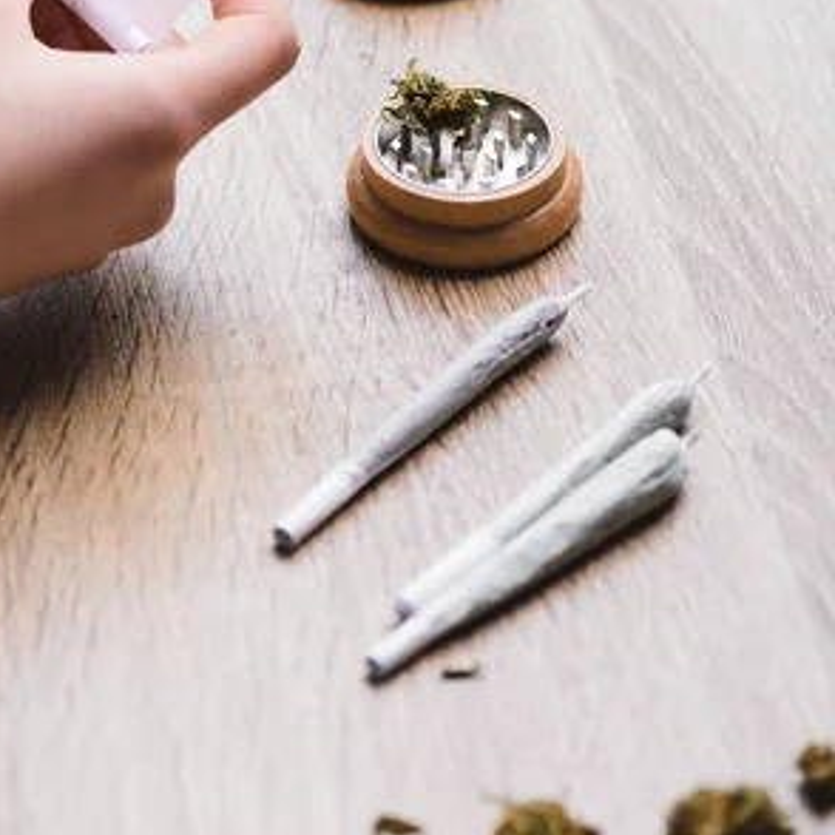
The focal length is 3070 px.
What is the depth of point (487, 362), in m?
0.686
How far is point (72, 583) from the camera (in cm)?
65.7
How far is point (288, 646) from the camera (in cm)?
64.3
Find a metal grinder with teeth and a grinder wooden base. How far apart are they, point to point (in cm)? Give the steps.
Metal grinder with teeth: pixel (467, 186), depth ≈ 72.6 cm
Grinder wooden base: pixel (464, 234), depth ≈ 71.7 cm
Offset in the image plane ≈ 1.2 cm
Depth offset = 72.6 - 71.7 = 0.9 cm
Distance = √(offset in the image plane² + depth offset²) = √(1.2² + 0.9²) = 1.5 cm
